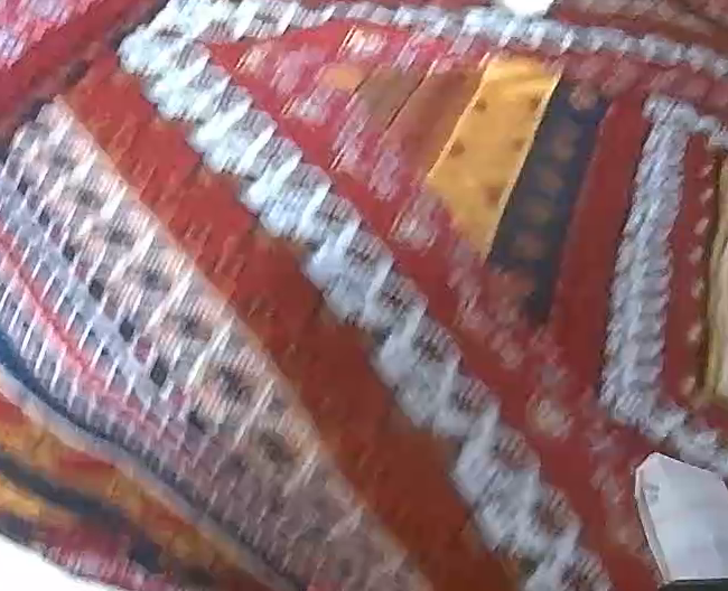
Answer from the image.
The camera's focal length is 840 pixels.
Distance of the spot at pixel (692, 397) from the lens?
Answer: 32.6 cm.
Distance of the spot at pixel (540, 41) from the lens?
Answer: 49.5 cm.
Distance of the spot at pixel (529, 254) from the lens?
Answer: 35.7 cm.
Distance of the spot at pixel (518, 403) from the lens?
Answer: 30.2 cm.
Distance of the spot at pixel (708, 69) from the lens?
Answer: 55.3 cm.
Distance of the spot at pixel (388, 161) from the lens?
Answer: 37.5 cm.
